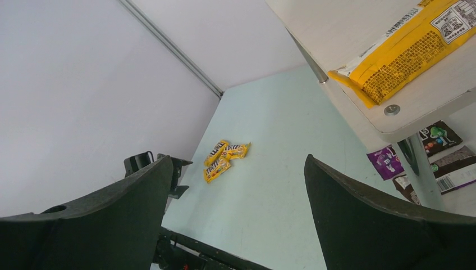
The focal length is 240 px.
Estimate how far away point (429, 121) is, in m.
0.189
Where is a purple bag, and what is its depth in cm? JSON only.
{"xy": [384, 158], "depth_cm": 45.6}
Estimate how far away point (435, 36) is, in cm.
19.5
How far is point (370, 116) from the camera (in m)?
0.214
